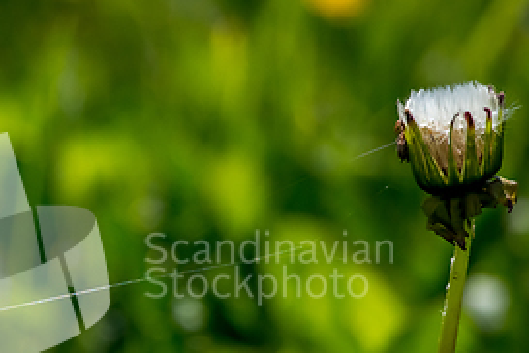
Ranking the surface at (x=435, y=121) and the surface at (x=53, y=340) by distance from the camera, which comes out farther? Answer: the surface at (x=53, y=340)
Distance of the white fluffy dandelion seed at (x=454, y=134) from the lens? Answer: 23.5 cm
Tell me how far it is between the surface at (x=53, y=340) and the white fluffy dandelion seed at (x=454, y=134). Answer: 13.5 cm
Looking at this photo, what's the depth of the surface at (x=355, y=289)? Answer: 34.6 cm
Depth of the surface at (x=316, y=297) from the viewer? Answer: 34.6 cm
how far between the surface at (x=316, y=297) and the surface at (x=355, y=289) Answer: 0.9 cm
